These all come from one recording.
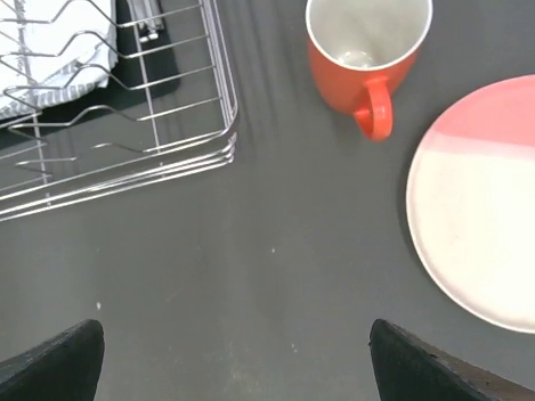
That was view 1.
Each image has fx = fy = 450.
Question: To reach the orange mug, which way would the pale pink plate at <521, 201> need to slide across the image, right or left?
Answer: left

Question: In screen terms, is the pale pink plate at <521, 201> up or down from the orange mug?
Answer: down

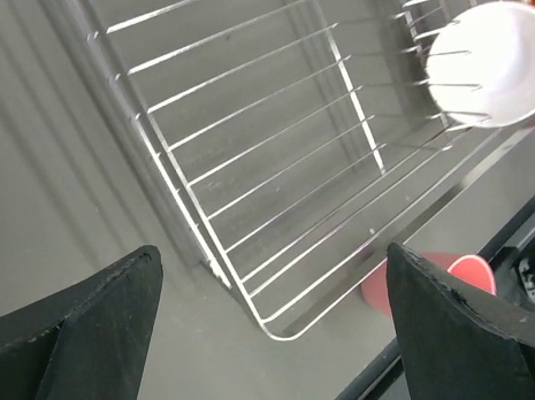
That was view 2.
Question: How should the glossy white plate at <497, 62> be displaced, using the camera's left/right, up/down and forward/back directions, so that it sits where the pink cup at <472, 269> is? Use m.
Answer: 0.037 m to the left, 0.193 m down and 0.027 m back

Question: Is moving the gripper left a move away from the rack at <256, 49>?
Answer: no

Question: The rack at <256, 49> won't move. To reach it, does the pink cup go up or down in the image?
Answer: up

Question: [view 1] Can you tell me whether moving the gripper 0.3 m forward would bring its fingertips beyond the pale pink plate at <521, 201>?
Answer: yes

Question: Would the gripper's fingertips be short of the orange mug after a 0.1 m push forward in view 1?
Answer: yes

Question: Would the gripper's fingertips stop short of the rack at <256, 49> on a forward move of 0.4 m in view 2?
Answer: no

